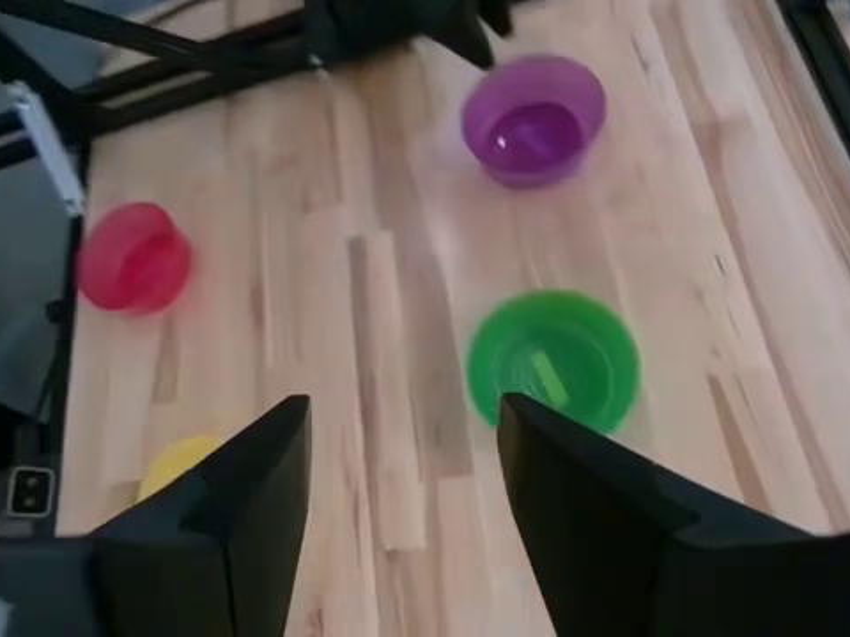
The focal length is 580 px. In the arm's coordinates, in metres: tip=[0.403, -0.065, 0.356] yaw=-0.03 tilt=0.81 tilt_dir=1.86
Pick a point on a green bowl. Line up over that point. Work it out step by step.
Green bowl: pixel (553, 353)
Where the gripper would land: (524, 525)
Gap right in the image ≈ 0.036 m
Gap up in the image ≈ 0.129 m
Image right, in the arm's axes = (cos(yaw), sin(yaw)) = (cos(-0.03), sin(-0.03)) = (1.000, -0.030)
Image up, in the arm's axes = (-sin(yaw), cos(yaw)) = (0.030, 1.000)
Move = gap right * image right + gap up * image up = 0.036 * (1.000, -0.030) + 0.129 * (0.030, 1.000) = (0.040, 0.128) m
Goal = tip + move = (0.403, -0.065) + (0.040, 0.128) = (0.443, 0.063) m
Distance to move = sqrt(0.040^2 + 0.128^2) = 0.134 m
Lined up before moving (within 0.02 m)? 0.134 >= 0.02, so no
